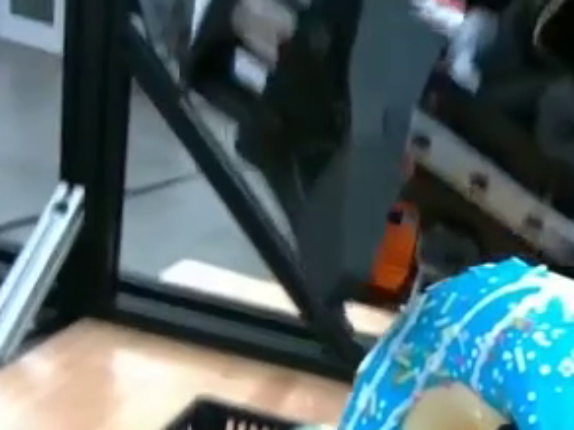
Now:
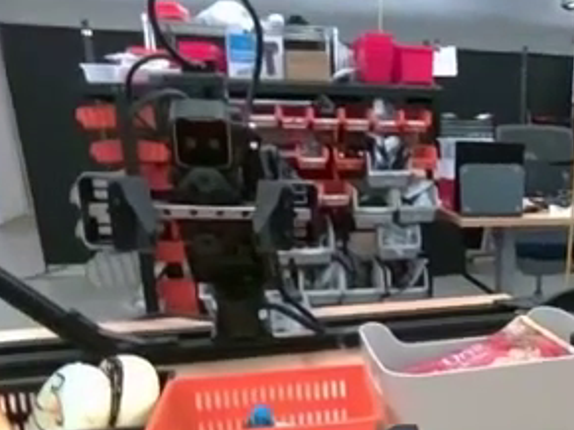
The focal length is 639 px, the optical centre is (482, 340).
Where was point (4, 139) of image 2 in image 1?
hidden
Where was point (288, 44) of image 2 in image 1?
out of view
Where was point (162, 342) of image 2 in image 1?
hidden
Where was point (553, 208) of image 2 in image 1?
out of view
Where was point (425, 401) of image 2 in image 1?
out of view
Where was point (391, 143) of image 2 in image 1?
out of view
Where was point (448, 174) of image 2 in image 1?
out of view
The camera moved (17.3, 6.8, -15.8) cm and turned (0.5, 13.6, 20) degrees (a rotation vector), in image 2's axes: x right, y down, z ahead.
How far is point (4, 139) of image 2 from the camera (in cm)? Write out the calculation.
Match in image 1: hidden, so can't triangulate
Depth by eye ≈ 399.6 cm
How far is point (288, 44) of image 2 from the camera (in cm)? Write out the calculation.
Match in image 1: out of view, so can't triangulate
Depth by eye ≈ 205.6 cm
